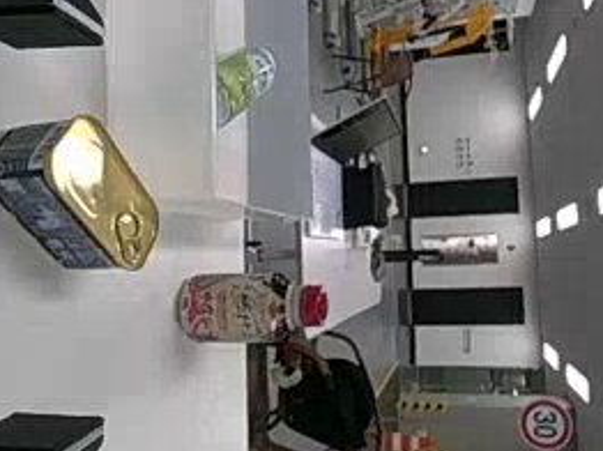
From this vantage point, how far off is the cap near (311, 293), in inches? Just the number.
18
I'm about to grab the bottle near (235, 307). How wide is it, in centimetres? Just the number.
6
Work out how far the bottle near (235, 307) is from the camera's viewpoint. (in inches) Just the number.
17
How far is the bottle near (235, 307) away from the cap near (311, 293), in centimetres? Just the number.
7
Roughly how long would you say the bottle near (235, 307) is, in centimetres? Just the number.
14
